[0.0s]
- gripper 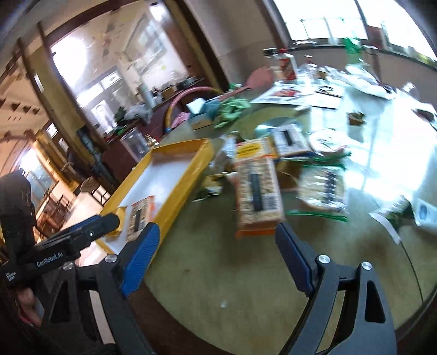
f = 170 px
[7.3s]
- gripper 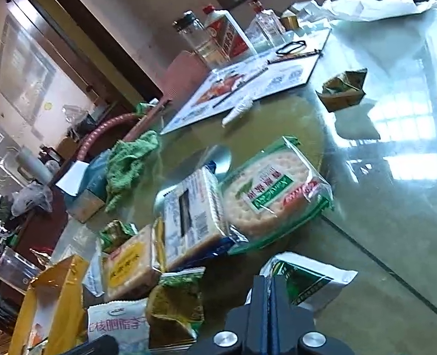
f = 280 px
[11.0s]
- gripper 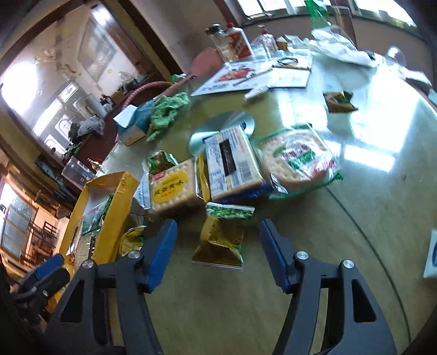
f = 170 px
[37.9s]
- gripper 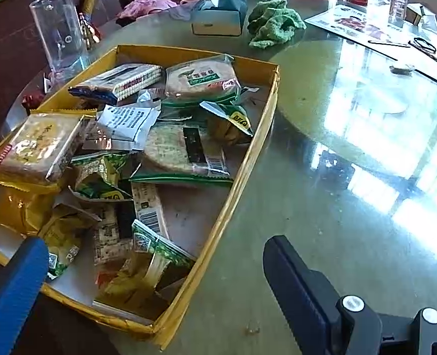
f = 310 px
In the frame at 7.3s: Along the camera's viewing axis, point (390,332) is 5 inches out.
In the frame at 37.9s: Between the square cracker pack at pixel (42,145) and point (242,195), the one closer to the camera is the square cracker pack at pixel (42,145).
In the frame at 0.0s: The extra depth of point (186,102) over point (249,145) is 46 inches.
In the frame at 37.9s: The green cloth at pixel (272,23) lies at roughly 18 inches from the camera.
